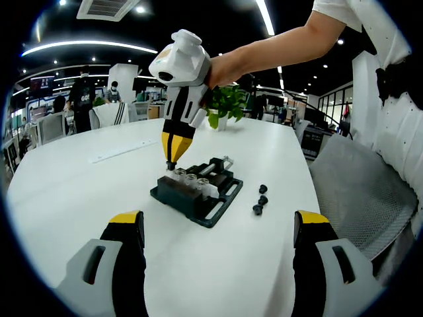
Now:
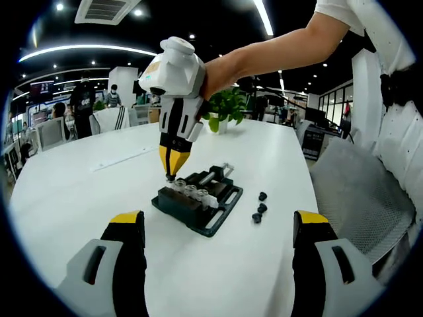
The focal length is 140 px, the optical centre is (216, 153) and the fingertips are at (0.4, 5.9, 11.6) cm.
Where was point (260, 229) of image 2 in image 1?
[261, 222]
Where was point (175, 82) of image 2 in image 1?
[183, 67]
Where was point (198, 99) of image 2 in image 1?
[203, 86]
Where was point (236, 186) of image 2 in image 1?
[236, 179]
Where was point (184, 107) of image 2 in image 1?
[189, 94]
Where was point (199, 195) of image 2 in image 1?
[199, 184]
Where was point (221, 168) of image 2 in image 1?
[221, 160]
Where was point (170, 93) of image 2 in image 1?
[176, 79]
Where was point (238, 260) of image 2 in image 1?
[240, 251]
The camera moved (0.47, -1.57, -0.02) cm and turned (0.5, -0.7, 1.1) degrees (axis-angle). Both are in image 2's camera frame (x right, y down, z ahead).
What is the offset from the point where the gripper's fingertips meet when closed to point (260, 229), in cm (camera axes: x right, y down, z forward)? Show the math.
Match in image 1: (261, 222)
Lens distortion: too large to triangulate
Estimated depth ≈ 20.2 cm
Right of the camera ≈ 7.4 cm
Down from the camera ≈ 12.8 cm
Offset = (right, down, depth) − fingertips = (7.4, 12.8, 20.2) − (0.4, 5.9, 11.6) = (7.0, 6.9, 8.6) cm
Is that point where the fingertips would close? no
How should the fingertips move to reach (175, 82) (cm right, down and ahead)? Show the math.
Match in image 1: (183, 67)
Lens distortion: too large to triangulate
Estimated depth ≈ 14.7 cm
Right of the camera ≈ -4.9 cm
Down from the camera ≈ -8.6 cm
Offset = (right, down, depth) − fingertips = (-4.9, -8.6, 14.7) − (0.4, 5.9, 11.6) = (-5.3, -14.5, 3.1) cm
Is that point where the fingertips would close? no
